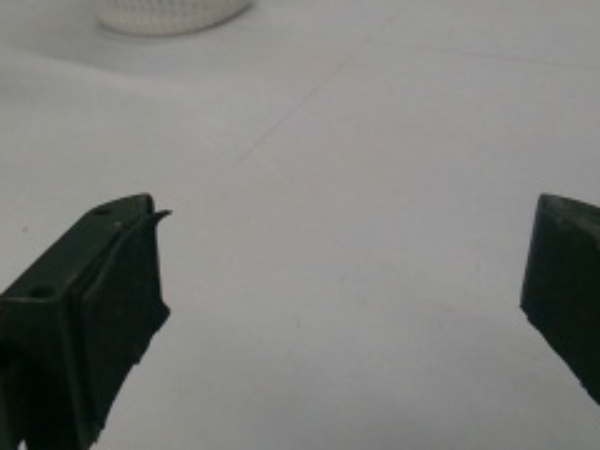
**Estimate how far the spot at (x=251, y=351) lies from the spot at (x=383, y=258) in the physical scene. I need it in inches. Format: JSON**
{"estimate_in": 2.2}

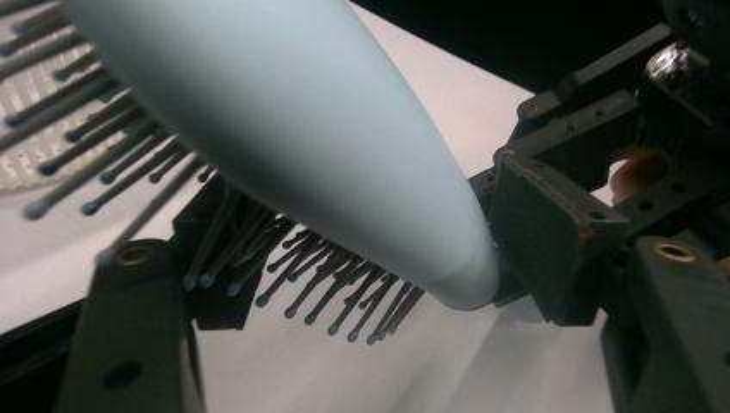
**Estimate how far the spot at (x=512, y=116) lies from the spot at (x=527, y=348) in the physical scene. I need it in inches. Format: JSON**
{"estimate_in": 12.0}

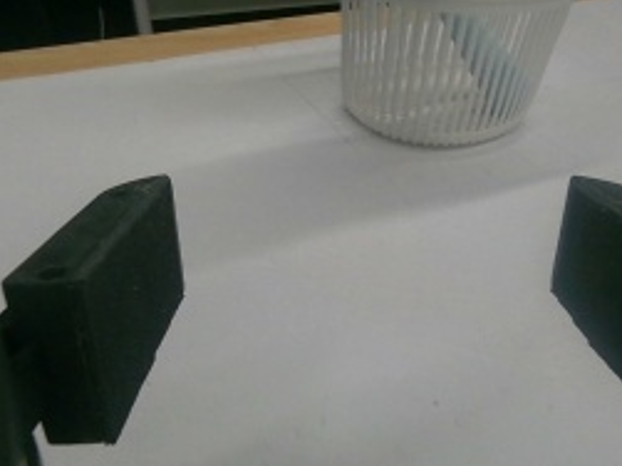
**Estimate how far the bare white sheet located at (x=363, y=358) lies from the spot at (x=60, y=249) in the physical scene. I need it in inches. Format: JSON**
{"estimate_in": 5.7}

